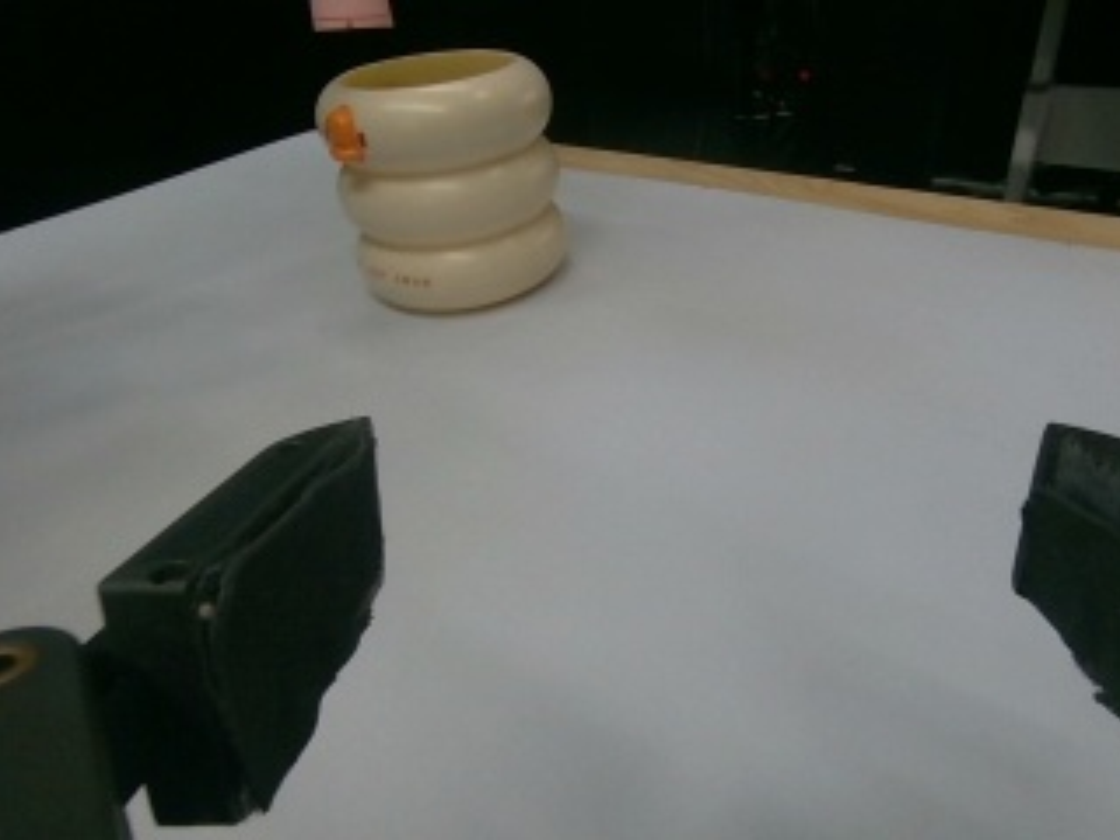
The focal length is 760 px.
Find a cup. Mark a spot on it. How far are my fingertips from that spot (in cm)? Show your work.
Where the fingertips would meet: pixel (682, 463), depth ≈ 11.2 cm
Cup: pixel (446, 176), depth ≈ 31.8 cm
Ahead = object depth - fingertip depth = 31.8 - 11.2 = 20.6 cm
Right of the fingertips ≈ -8.2 cm
Down from the fingertips ≈ -10.8 cm
Distance = sqrt(ahead^2 + right^2 + down^2) = sqrt(20.6^2 + (-8.2)^2 + (-10.8)^2) = 24.7 cm
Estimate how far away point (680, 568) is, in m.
0.214
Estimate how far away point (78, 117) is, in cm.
79.2
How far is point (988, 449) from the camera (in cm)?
24.4
